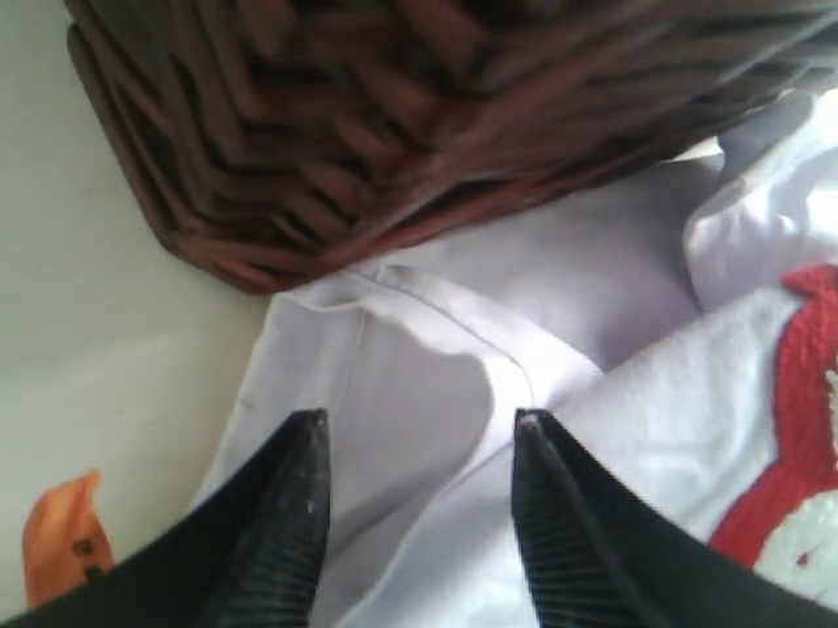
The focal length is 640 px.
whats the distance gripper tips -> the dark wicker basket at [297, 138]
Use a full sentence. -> The separation between the fingertips and the dark wicker basket at [297, 138] measures 65 mm.
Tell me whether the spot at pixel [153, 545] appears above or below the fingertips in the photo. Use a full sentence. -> The spot at pixel [153, 545] appears below the fingertips in the photo.
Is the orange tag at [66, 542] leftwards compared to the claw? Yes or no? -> yes
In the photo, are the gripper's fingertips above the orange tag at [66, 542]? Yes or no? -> Yes.
